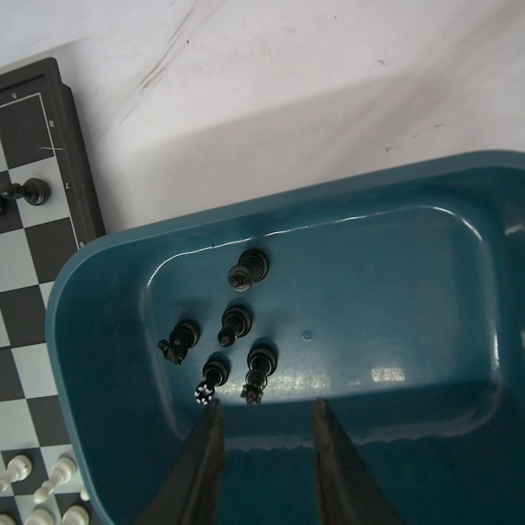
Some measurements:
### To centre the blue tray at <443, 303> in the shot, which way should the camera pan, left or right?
Right.

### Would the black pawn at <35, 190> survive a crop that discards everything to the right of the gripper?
Yes.

